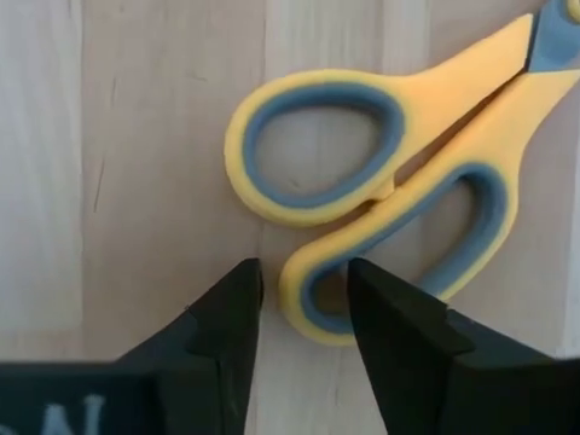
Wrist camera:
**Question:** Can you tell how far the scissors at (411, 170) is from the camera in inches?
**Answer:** 3.8

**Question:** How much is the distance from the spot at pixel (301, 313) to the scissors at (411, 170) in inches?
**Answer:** 1.7

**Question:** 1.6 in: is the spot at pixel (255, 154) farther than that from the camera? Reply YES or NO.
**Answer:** YES

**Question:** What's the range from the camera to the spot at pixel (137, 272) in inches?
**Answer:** 3.5

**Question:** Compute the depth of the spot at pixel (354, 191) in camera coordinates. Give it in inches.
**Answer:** 3.6

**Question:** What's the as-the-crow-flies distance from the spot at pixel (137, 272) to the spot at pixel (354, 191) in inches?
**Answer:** 2.1

